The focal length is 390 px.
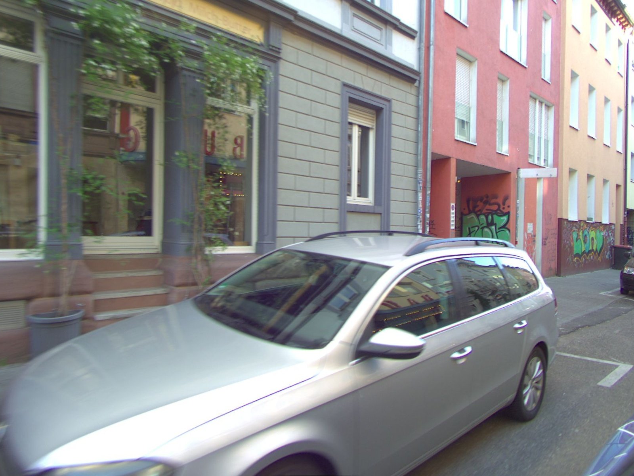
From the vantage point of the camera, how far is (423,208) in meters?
8.40

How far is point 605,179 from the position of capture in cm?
1643

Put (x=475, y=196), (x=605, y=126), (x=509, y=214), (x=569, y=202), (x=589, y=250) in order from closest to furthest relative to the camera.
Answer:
(x=509, y=214) → (x=475, y=196) → (x=569, y=202) → (x=589, y=250) → (x=605, y=126)

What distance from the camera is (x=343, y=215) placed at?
7.00 m

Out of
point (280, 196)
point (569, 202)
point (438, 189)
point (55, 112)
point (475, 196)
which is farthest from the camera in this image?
point (569, 202)

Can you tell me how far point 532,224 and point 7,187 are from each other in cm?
1285

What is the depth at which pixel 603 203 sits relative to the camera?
53.3 ft

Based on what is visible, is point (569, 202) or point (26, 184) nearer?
point (26, 184)

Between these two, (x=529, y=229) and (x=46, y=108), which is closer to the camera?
(x=46, y=108)

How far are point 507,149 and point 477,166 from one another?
1.12 metres

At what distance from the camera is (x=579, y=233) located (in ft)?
47.6

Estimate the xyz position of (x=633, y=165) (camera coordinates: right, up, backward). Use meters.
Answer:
(15.56, 3.44, -19.39)

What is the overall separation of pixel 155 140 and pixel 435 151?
6.13 metres

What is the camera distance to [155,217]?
571 centimetres

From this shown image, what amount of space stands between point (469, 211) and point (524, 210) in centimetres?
156

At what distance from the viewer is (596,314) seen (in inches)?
312

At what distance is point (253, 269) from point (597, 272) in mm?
15793

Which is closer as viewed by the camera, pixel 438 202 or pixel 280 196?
pixel 280 196

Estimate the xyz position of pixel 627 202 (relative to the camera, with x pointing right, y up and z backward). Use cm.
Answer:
(1465, 163, -1864)

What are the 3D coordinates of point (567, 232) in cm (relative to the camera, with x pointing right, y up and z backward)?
(869, 19, -1372)

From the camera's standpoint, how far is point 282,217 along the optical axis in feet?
20.2

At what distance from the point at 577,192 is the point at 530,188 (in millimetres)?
4040

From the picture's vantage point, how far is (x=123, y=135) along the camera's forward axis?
927 cm
